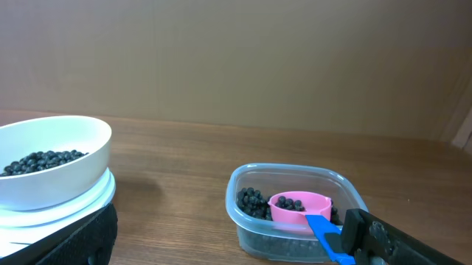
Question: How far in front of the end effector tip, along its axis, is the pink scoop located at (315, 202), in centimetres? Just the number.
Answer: 18.0

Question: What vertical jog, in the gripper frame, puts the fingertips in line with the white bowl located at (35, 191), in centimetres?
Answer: 9.4 down

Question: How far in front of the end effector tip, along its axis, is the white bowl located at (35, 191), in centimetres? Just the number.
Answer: 13.3

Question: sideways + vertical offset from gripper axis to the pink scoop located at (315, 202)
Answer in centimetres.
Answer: 10.8 to the right, then 14.6 down

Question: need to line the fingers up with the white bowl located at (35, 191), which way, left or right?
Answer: left

